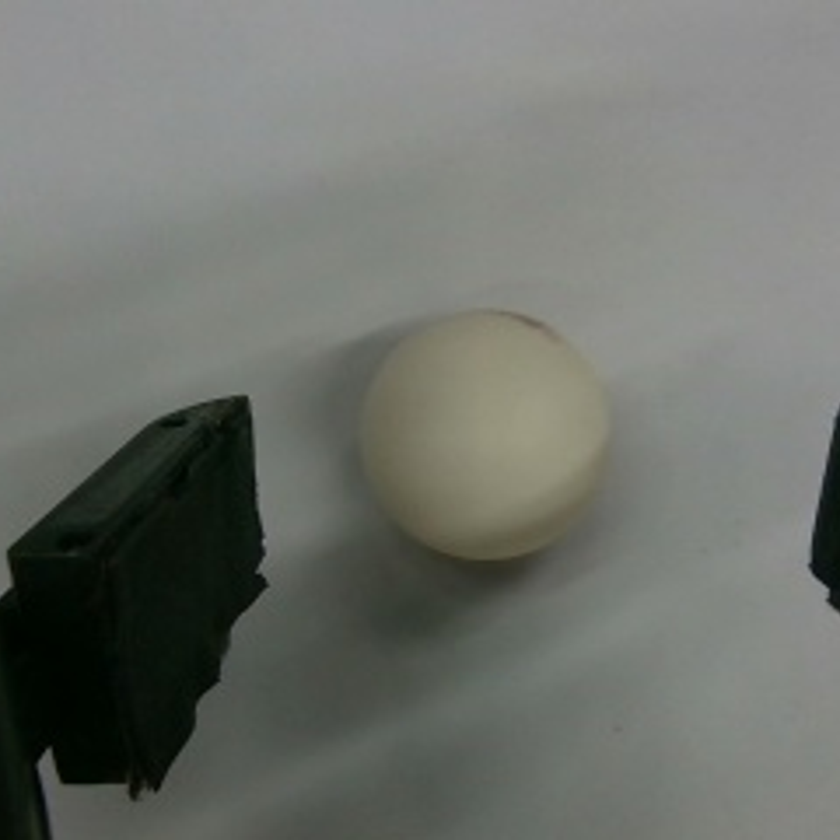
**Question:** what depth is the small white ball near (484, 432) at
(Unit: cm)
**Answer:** 10.6cm

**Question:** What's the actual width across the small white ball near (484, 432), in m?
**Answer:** 0.037m

